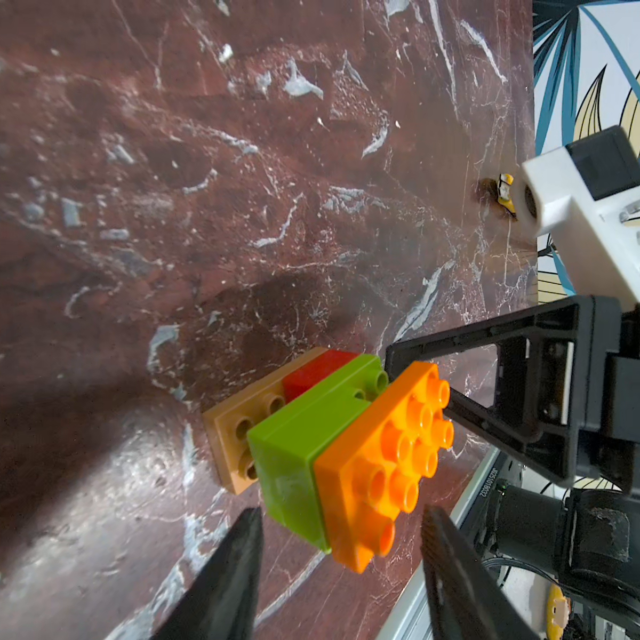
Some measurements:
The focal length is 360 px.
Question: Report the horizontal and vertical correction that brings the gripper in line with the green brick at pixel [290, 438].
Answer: 1.5 cm to the left, then 1.1 cm up.

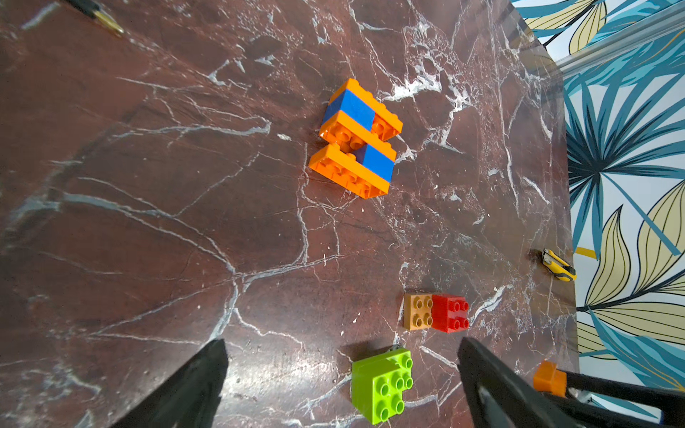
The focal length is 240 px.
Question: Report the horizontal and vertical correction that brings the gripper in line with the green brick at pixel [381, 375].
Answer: 3.2 cm to the right, then 10.4 cm down.

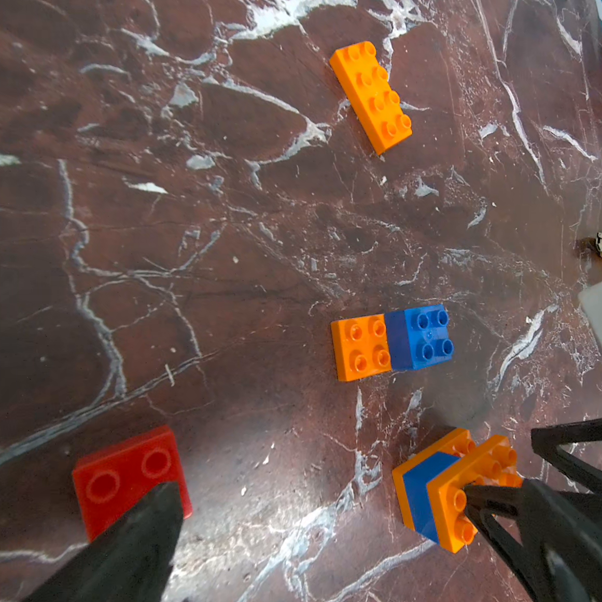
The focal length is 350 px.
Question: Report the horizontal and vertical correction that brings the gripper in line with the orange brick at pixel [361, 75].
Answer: 0.9 cm to the right, then 10.7 cm up.

